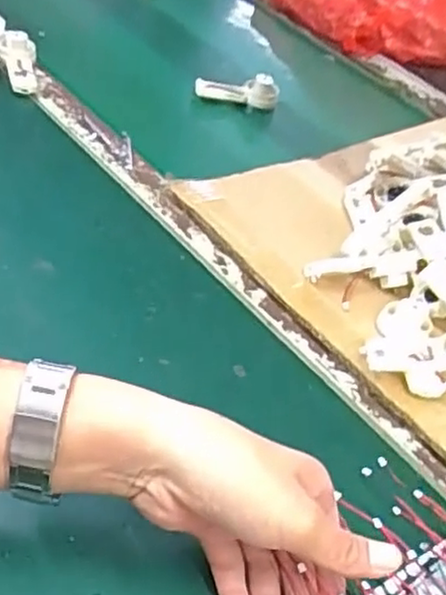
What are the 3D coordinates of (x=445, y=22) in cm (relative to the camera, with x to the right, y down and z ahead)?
(29.9, -36.7, 102.5)

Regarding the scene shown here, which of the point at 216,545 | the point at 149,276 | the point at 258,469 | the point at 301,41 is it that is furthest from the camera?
the point at 301,41

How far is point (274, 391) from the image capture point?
1.668 feet

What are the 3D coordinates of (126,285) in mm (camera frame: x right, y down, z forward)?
(-78, -9, 565)

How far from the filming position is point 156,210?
64.0cm

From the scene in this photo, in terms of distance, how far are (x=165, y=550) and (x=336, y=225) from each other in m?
0.393

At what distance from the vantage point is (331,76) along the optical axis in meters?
0.998

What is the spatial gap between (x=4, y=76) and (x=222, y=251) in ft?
1.049

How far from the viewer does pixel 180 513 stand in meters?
0.321

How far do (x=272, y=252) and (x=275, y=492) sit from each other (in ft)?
1.330

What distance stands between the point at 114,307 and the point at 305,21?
66.1cm

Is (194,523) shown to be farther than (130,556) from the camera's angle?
No

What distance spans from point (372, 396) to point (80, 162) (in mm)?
362

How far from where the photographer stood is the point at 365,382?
1.697 ft

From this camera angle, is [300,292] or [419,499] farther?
[300,292]

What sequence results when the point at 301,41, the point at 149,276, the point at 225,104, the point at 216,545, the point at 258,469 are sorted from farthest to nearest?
1. the point at 301,41
2. the point at 225,104
3. the point at 149,276
4. the point at 216,545
5. the point at 258,469

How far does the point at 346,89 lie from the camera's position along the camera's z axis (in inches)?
37.85

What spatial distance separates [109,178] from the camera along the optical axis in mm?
667

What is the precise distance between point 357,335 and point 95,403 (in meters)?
0.287

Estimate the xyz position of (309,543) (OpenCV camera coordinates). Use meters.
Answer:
(0.040, 0.112, 0.311)

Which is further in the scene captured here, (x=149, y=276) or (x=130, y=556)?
(x=149, y=276)

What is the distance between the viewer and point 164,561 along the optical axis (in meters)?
0.401

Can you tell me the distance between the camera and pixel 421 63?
1.058 metres
